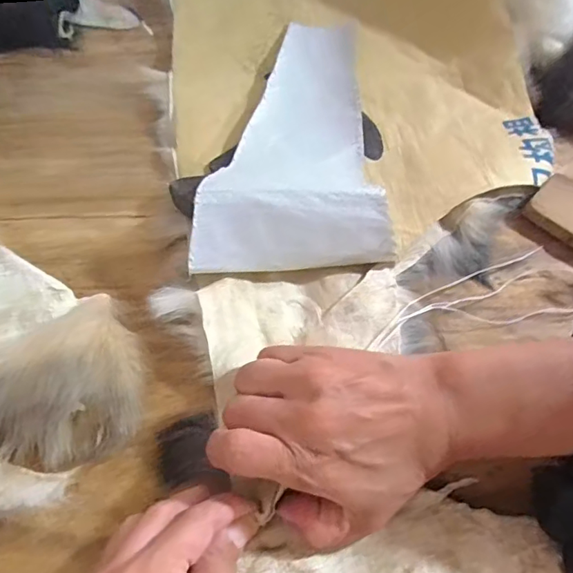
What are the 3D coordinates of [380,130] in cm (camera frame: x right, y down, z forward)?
(7.2, -12.0, 39.7)

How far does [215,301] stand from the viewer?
0.302 metres

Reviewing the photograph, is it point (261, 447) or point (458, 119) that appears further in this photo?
point (458, 119)

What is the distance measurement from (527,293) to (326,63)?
9.30 inches

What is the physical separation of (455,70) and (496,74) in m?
0.031

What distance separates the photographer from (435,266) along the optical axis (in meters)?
0.340

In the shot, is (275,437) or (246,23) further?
(246,23)

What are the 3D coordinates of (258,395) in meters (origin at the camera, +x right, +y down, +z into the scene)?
(-0.014, 0.053, 0.251)

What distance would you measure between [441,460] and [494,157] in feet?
0.728

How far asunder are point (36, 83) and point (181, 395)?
11.96 inches

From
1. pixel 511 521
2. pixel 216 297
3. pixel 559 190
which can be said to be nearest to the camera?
pixel 511 521

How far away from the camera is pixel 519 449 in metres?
0.229

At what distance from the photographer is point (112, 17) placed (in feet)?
1.542

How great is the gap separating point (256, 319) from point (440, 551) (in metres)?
0.151

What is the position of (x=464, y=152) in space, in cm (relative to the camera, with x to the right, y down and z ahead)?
(12.8, -9.6, 37.1)

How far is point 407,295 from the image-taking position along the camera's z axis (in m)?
0.314

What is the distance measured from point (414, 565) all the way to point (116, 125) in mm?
364

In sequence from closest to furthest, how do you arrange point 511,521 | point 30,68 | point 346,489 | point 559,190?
point 346,489
point 511,521
point 559,190
point 30,68

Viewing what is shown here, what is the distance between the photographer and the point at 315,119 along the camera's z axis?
0.390 metres

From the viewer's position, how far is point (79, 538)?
254 millimetres

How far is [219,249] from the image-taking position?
12.02 inches

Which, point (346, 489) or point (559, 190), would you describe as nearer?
point (346, 489)

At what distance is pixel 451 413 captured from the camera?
0.236 meters
